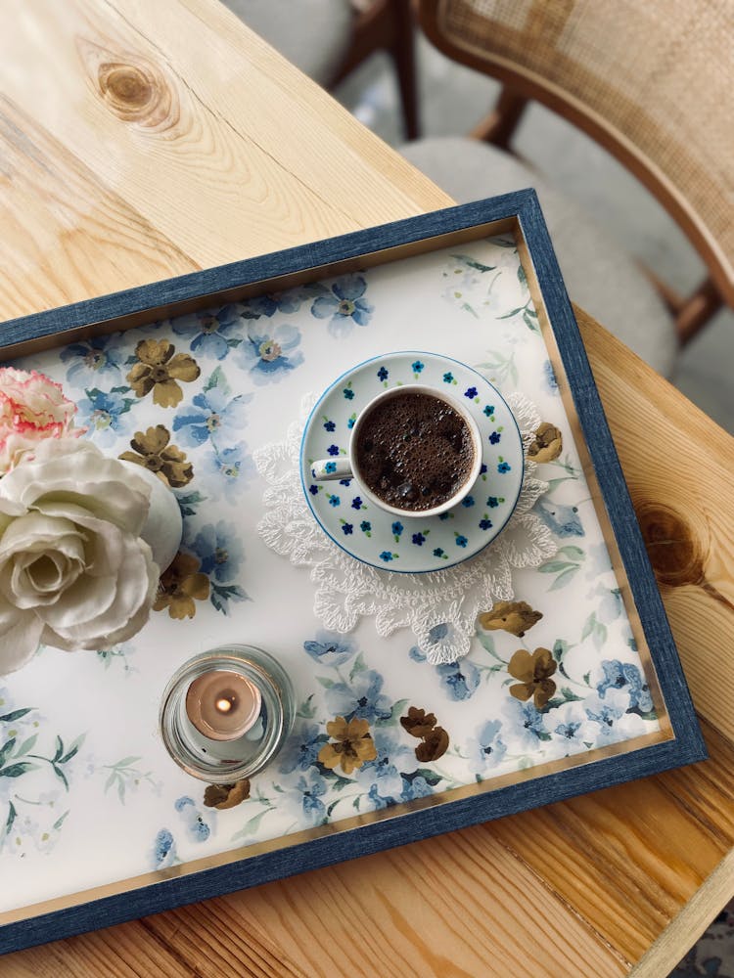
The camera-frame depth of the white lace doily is 60 centimeters.
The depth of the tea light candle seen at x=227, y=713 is 58 centimeters.
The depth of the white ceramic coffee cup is 57 centimeters.
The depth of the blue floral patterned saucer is 59 centimeters.
